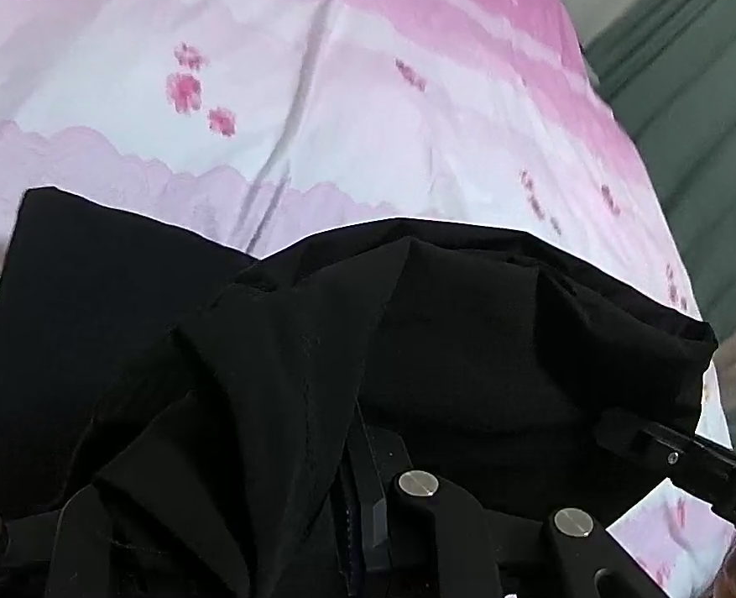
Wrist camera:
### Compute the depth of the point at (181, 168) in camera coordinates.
Approximately 449 mm.

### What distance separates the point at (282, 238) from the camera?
Approximately 499 mm.

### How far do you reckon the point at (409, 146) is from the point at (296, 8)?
Approximately 271 mm.

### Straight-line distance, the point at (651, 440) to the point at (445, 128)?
Approximately 631 mm.

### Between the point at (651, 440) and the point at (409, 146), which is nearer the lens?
The point at (651, 440).

